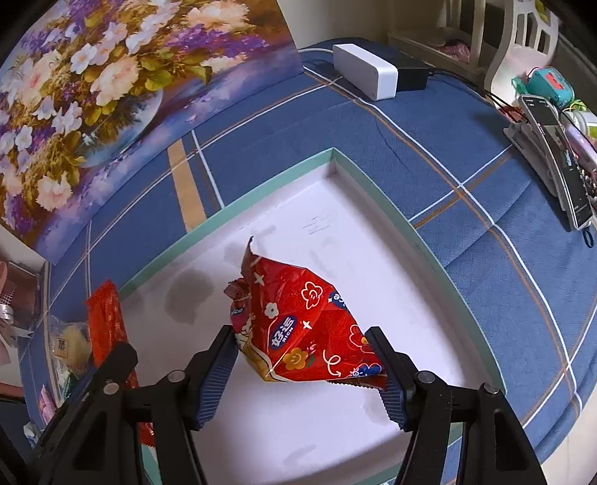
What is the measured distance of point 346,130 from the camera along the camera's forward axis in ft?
0.75

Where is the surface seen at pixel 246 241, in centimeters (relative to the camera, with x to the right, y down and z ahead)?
(-4.3, -0.1, 19.7)

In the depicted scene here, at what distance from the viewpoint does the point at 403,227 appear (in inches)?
5.94

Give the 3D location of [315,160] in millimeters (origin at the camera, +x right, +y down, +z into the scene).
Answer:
(13, -66, 184)

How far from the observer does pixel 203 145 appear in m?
0.27

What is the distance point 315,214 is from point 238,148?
0.13 metres

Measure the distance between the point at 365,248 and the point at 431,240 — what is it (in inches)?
2.17

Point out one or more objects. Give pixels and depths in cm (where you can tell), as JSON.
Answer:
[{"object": "stand", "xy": [541, 161]}, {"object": "white box", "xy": [364, 71], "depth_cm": 22.5}, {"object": "long red packet", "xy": [105, 318], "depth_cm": 11.4}]

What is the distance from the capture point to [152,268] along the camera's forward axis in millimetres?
182

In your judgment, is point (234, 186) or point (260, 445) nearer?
point (260, 445)

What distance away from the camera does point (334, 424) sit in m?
0.13

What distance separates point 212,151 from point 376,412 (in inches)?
12.07

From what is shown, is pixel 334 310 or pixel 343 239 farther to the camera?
pixel 343 239

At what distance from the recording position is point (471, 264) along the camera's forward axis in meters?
0.15

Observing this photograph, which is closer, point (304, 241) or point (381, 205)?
point (381, 205)

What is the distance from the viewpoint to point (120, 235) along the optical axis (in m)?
0.25

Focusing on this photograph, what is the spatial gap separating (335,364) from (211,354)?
0.159 ft

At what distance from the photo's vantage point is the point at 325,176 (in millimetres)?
203
